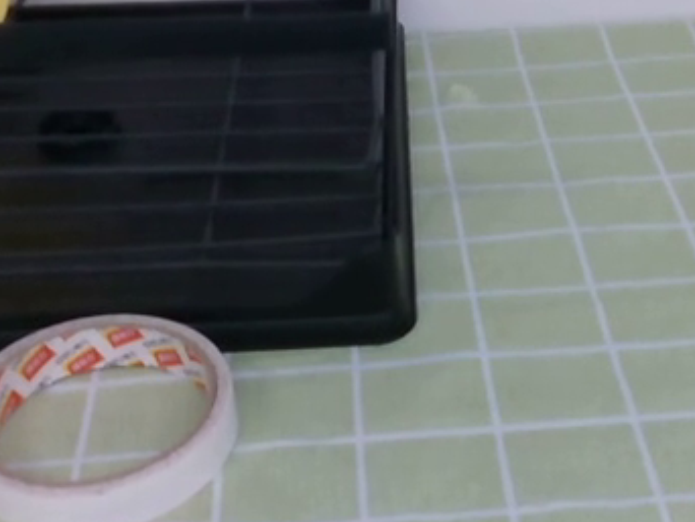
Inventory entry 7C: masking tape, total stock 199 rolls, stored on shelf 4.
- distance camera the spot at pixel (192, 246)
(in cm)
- 49.1 cm
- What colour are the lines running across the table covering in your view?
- White
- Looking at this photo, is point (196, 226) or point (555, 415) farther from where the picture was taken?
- Point (196, 226)
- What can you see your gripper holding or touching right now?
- Nothing visible
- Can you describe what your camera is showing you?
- I see a tabletop with a light green covering patterned with white grid lines. A shiny black tray-like object with rounded corners takes up the upper left, and a roll of whitish tape lies in front of it at the lower left. The right side of the surface is mostly clear.
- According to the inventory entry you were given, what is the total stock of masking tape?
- 199 rolls
